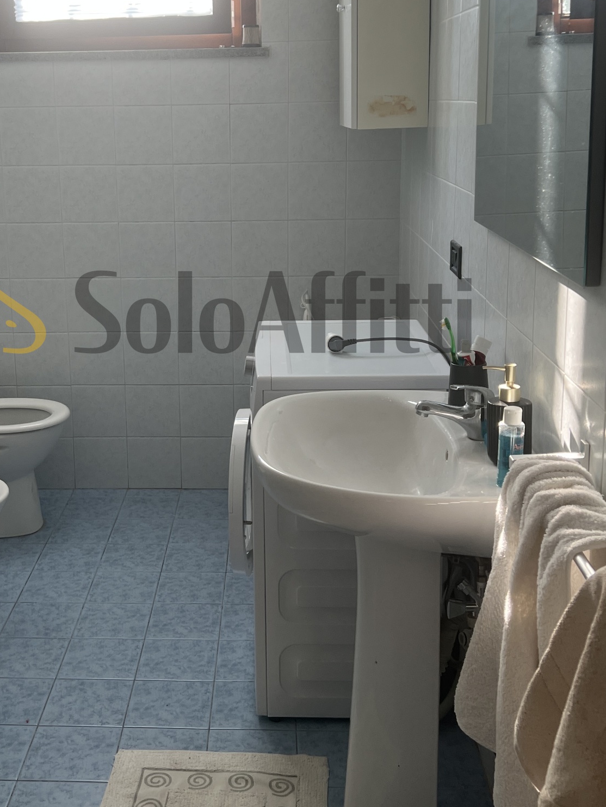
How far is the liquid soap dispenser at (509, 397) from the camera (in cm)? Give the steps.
Endpoints: (495, 366), (495, 462)
Real size ≈ 15.8 cm
Apparent size = 462 − 366 = 96 px
Focal length ≈ 1050 px
Depth = focal length × real size / apparent size = 1050 × 15.8 / 96 = 172.8 cm
